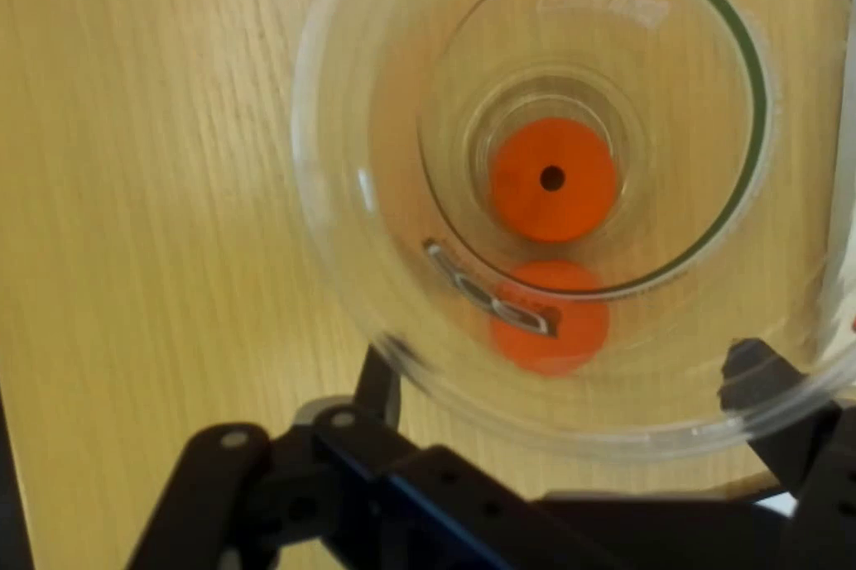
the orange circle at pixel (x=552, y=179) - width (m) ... 0.037
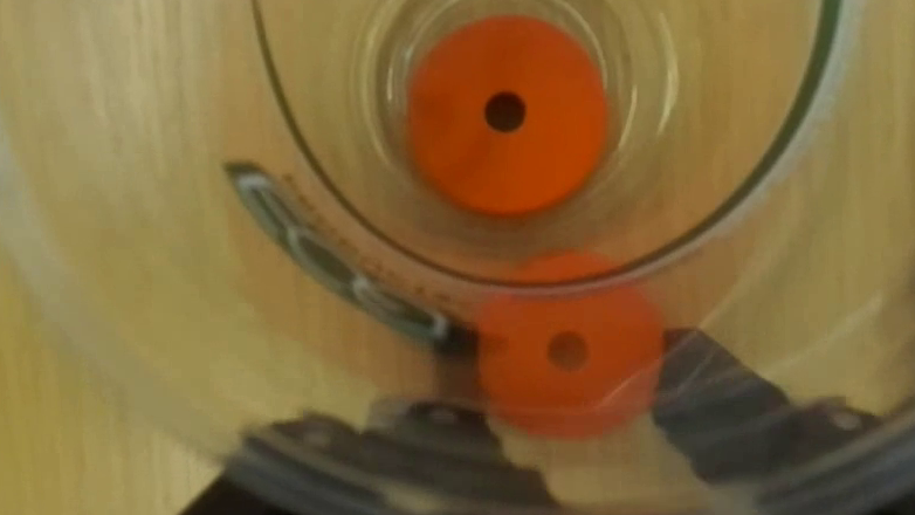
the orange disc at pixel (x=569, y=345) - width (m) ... 0.037
